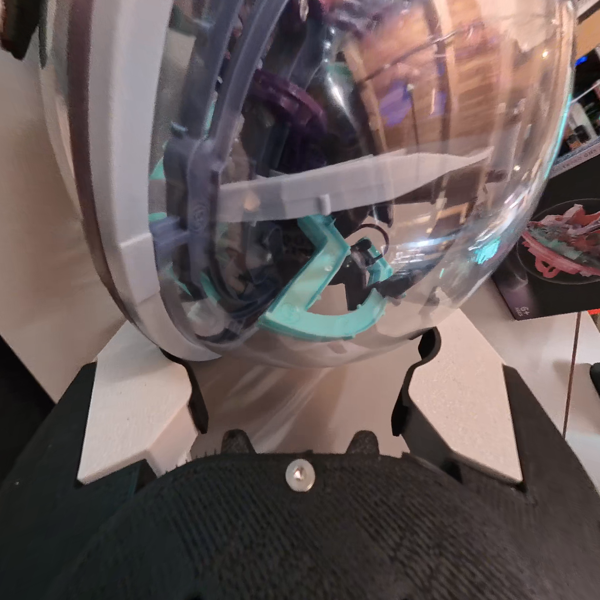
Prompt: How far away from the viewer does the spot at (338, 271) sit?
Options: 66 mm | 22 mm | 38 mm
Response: 66 mm

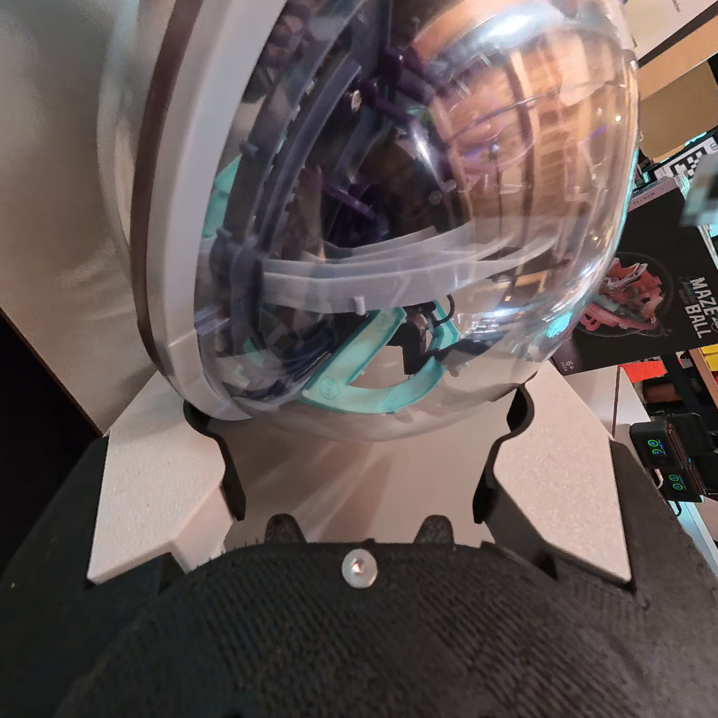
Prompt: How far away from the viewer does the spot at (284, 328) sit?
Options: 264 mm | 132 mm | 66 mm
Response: 66 mm

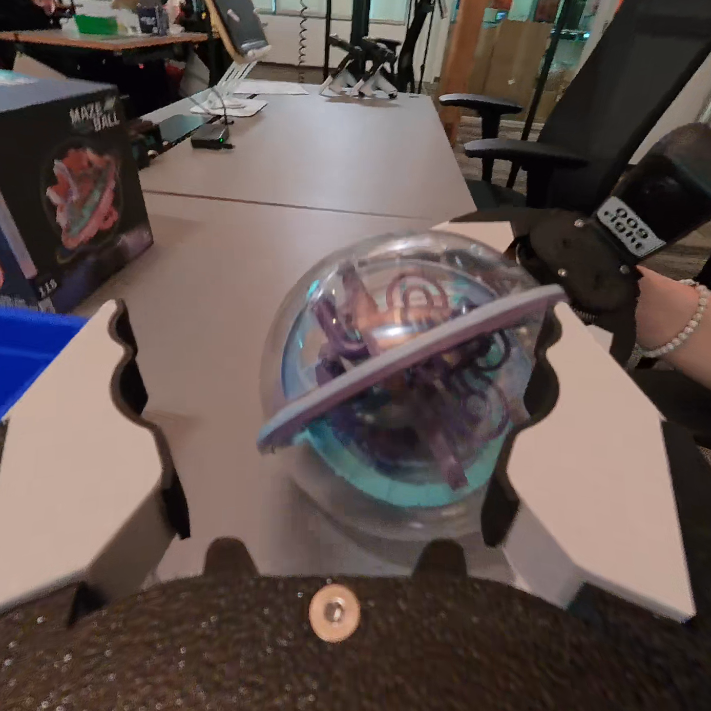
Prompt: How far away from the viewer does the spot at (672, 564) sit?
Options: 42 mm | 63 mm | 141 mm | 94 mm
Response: 63 mm

